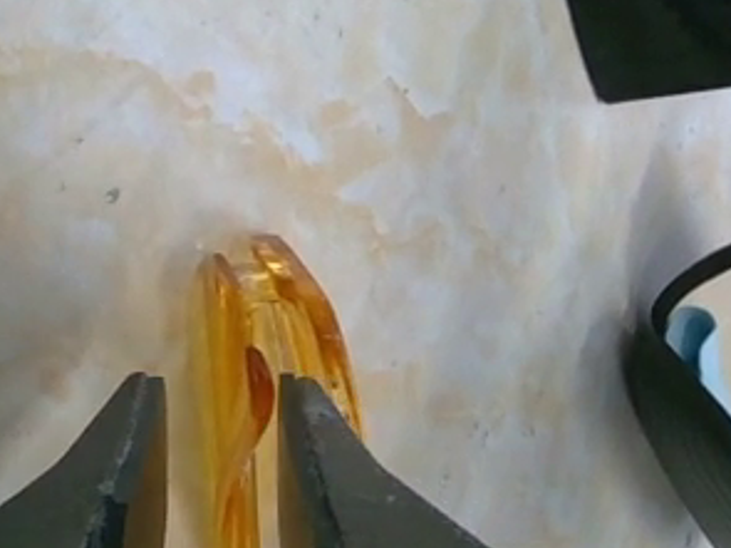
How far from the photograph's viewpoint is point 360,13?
0.683 feet

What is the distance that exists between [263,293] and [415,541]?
9.4 cm

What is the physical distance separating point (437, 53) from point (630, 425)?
0.572 ft

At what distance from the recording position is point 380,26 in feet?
0.70

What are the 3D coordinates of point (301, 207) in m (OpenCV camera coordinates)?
(-0.013, -0.012, 0.198)

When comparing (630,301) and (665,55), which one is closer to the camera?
(665,55)

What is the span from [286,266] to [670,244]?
222 millimetres

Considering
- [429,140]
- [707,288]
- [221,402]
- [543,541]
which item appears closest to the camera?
[221,402]

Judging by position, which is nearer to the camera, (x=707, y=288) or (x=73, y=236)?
(x=73, y=236)

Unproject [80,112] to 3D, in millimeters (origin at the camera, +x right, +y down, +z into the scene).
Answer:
(-42, -23, 151)

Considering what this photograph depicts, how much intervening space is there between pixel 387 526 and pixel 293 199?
10.9 centimetres

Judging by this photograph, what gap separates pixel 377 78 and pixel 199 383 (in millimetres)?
74

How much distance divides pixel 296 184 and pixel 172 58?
39 millimetres

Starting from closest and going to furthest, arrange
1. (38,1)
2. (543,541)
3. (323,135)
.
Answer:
1. (38,1)
2. (323,135)
3. (543,541)

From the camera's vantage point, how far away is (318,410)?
0.432 ft

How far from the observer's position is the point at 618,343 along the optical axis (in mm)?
344

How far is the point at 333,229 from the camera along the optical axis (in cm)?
20.8

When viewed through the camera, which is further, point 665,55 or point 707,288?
point 707,288

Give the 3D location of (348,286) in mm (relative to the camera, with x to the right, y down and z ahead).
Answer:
(-4, 2, 215)

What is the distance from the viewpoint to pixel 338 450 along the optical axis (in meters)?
0.12

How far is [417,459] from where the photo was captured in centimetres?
24.7

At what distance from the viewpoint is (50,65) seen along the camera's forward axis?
145 millimetres

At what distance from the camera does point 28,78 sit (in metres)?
0.14
